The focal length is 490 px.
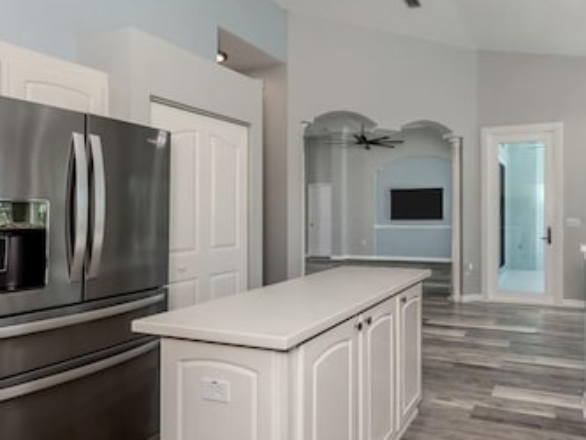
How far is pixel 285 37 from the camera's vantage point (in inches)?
217

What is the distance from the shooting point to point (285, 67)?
5525 mm

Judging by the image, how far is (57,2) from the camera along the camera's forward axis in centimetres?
325

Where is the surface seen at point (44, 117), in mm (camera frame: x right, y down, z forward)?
(-965, -412, 2200)

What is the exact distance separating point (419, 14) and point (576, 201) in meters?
2.94

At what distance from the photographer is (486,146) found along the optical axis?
611 cm

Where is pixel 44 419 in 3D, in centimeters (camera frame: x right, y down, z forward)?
(-96, 81, 217)

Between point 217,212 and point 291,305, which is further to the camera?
point 217,212

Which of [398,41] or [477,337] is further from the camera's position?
[398,41]

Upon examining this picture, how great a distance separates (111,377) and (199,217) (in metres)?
1.25

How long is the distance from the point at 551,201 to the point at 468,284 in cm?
151

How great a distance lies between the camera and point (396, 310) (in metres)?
2.34

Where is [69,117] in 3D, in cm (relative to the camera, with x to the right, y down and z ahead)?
(-91, -43, 229)

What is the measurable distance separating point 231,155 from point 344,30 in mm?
2819

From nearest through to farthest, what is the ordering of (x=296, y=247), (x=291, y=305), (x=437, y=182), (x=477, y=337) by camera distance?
(x=291, y=305)
(x=477, y=337)
(x=296, y=247)
(x=437, y=182)

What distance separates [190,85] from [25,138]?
1.45 meters

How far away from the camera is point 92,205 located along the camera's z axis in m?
2.34

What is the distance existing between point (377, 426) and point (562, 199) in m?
4.76

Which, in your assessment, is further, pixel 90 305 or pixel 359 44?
pixel 359 44

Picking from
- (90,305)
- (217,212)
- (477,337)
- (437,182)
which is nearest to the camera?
(90,305)

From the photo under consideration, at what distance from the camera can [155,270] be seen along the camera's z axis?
2.69 meters

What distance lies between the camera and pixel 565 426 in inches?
98.5

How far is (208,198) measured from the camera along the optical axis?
3.52 m
